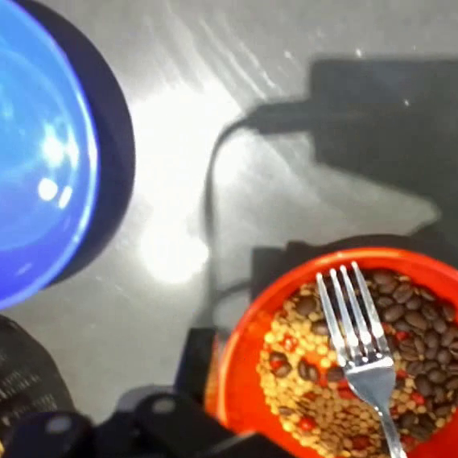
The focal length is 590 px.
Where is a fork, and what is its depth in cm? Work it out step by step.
Pixel: (370, 378)
Edge pixels: (347, 382), (394, 366)
Apparent size = √((394 - 347)² + (382 - 366)²) = 50 px
Actual size ≈ 2.4 cm
Distance from the camera = focal length × actual size / apparent size = 590 × 2.4 / 50 = 28.3 cm
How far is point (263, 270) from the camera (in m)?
0.301
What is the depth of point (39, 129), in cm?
28.6
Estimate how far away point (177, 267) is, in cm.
30.1
